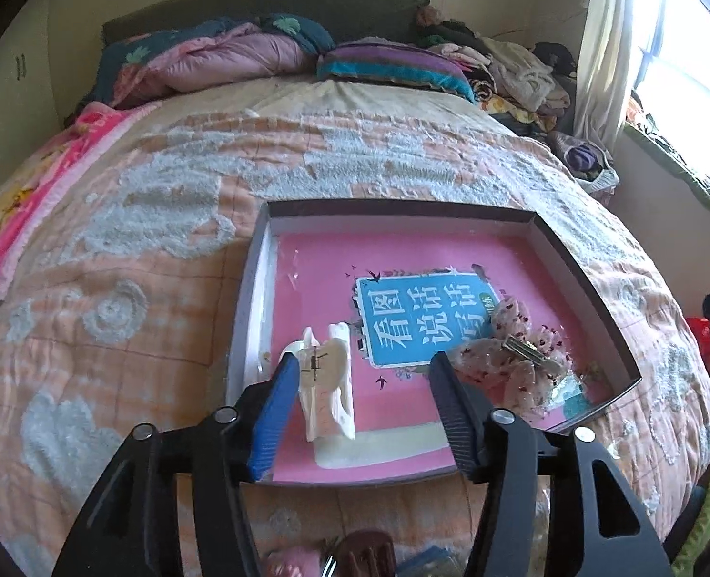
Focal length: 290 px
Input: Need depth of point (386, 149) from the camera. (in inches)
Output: 17.2 inches
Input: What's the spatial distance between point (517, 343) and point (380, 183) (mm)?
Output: 257 millimetres
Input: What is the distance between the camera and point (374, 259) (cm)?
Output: 26.0 centimetres
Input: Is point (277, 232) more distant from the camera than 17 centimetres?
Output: Yes
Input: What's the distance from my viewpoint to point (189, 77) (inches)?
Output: 28.8 inches
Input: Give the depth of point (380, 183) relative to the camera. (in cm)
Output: 35.4 centimetres
